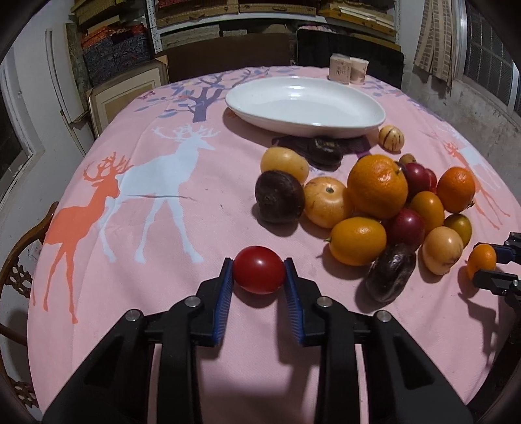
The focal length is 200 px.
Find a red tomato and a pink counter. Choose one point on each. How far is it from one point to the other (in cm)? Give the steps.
Red tomato: pixel (260, 269), depth ≈ 10.7 cm
Pink counter: pixel (130, 261), depth ≈ 13.8 cm
Difference across the image ≈ 10.6 cm
Depth difference = 13.8 - 10.7 = 3.1 cm
Straight-line distance = sqrt(difference across the image^2 + depth difference^2) = sqrt(10.6^2 + 3.1^2) = 11.0 cm
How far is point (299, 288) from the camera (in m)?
0.090
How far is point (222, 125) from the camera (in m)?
0.272
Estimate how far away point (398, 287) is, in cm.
10.0
